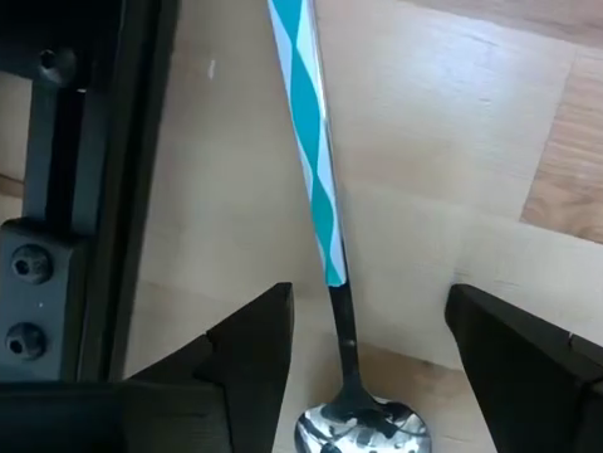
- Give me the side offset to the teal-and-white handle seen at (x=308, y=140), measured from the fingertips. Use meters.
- 0.017 meters to the left or so.
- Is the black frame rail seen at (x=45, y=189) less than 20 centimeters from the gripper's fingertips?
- yes
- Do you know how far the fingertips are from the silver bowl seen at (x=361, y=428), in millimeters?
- About 35 millimeters.
